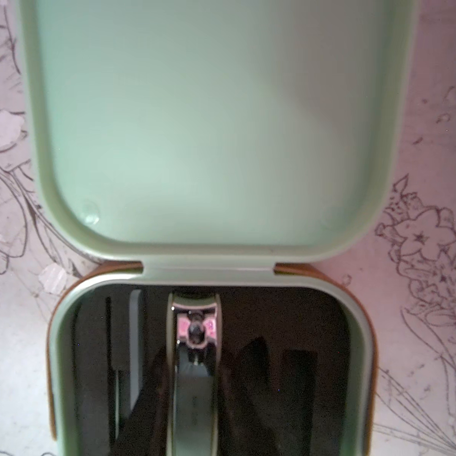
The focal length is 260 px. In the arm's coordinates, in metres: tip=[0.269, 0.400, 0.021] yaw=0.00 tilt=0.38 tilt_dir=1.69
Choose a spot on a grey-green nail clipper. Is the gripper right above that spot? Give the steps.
Grey-green nail clipper: at (194, 411)
Where the gripper would land: (195, 351)
Offset right in the image ~ 0.002 m
Offset up in the image ~ 0.006 m (measured parallel to the ground, though from here the point appears below the landing spot)
Image right, in the arm's axes = (cos(yaw), sin(yaw)) = (cos(0.00), sin(0.00)) = (1.000, 0.000)
Image up, in the arm's axes = (-sin(yaw), cos(yaw)) = (0.000, 1.000)
Move = offset right * image right + offset up * image up = 0.002 * (1.000, 0.000) + 0.006 * (0.000, 1.000) = (0.002, 0.006) m
Target = tip + move = (0.269, 0.400) + (0.002, 0.006) = (0.271, 0.406) m
Length of the move = sqrt(0.002**2 + 0.006**2) = 0.006 m
Lined up (within 0.02 m)? 0.006 < 0.02, so yes
